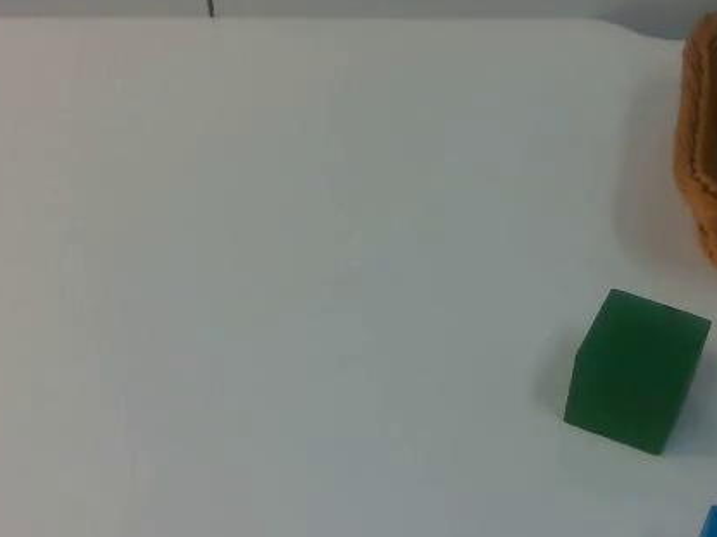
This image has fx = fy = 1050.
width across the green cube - 5.0 centimeters.
